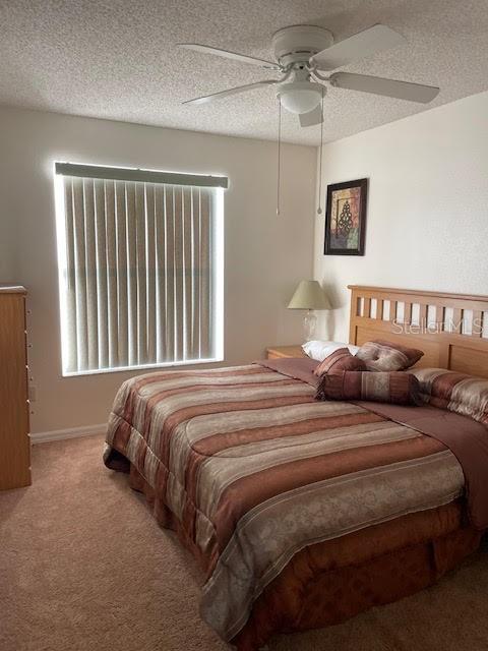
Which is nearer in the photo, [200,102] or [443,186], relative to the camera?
[200,102]

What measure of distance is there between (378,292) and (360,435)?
180 cm

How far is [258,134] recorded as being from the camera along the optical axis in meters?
4.06

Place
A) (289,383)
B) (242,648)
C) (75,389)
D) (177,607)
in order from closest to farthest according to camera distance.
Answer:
(242,648)
(177,607)
(289,383)
(75,389)

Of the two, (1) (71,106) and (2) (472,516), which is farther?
(1) (71,106)

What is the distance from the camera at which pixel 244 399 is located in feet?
8.97

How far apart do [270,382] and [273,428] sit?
2.65 ft

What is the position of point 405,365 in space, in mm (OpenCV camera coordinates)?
(969, 241, 2949)

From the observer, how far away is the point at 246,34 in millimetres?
2229

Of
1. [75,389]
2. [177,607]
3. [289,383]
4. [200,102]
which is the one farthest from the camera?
[75,389]

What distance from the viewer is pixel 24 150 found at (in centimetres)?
344

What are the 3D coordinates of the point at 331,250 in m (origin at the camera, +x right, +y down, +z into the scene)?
(0.78, -0.67, 4.37)

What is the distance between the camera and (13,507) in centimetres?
277

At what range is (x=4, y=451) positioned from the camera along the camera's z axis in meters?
2.96

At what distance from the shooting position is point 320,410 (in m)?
2.58

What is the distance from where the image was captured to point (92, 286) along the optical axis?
3781 millimetres

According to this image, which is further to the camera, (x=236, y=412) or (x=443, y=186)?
(x=443, y=186)

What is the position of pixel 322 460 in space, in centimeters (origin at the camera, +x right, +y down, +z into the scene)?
(32, 54, 196)

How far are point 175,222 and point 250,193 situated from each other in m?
0.74

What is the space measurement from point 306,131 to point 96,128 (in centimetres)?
163

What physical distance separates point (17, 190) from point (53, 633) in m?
2.79

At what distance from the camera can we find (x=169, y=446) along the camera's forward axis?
93.3 inches

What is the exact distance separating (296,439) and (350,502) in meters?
0.43
